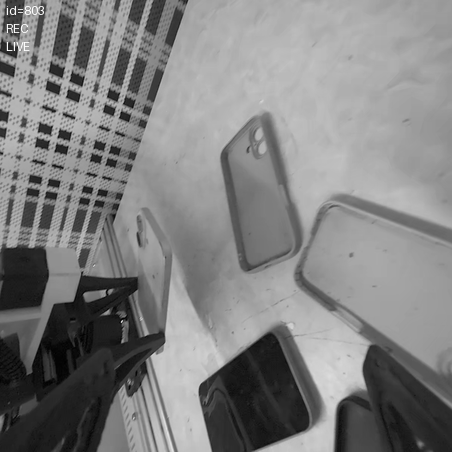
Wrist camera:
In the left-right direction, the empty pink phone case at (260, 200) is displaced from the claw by 2.9 centimetres right.
